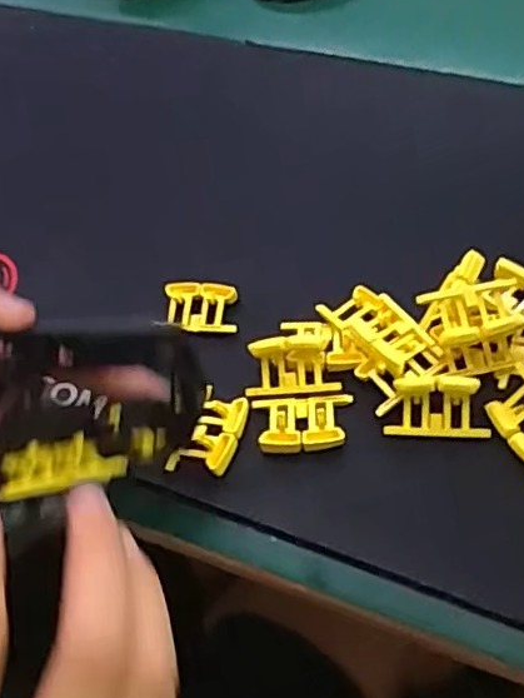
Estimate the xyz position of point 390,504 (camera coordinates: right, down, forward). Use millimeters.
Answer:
(54, 65, 289)

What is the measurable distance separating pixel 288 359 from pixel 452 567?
0.11m

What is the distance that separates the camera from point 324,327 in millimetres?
336

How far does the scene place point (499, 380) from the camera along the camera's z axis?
0.31m

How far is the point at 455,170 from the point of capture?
505mm

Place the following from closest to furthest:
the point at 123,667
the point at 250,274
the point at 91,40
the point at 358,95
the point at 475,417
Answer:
the point at 123,667
the point at 475,417
the point at 358,95
the point at 91,40
the point at 250,274

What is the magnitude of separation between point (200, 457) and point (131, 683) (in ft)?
0.39

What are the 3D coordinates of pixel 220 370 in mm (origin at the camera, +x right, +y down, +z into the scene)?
(-21, 11, 357)

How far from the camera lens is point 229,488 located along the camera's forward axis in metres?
0.31

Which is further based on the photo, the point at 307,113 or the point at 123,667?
the point at 307,113

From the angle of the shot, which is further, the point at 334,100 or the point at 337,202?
the point at 337,202

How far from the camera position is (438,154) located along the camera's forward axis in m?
0.50

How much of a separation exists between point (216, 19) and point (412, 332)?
349 mm

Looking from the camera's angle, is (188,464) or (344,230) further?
(344,230)

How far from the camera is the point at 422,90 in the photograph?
1.472ft

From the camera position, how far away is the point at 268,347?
32.3 cm

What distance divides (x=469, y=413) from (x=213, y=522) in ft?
0.39

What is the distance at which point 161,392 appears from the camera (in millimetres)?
294

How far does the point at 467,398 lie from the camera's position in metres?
0.30

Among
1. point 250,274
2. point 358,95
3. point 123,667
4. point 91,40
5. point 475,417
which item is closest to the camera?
point 123,667

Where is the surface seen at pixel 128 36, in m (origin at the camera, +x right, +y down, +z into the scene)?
(-0.093, -0.217, 0.505)

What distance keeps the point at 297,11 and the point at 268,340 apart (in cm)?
33.0

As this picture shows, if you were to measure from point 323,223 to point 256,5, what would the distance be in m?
0.17
